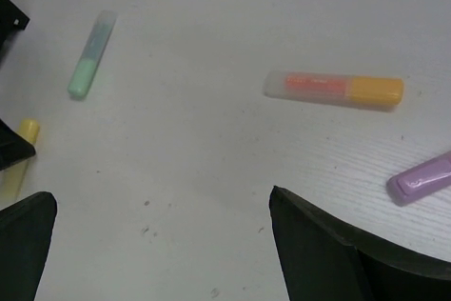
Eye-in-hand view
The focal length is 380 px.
Along the approach direction, how far must the gripper still advance to reach the orange highlighter @ 335,90?
A: 802mm
B: 177mm
C: 83mm
D: 377mm
B: 177mm
Is the purple highlighter @ 435,175 still farther away than 45mm along the line the tool tip is pointing?
A: No
B: Yes
B: Yes
Which direction and how far sideways to align the fingertips with the orange highlighter @ 335,90?
A: left by 152mm
B: right by 152mm
B: right by 152mm
I need to center on the purple highlighter @ 435,175. Shift left or right?
A: left
B: right
B: right
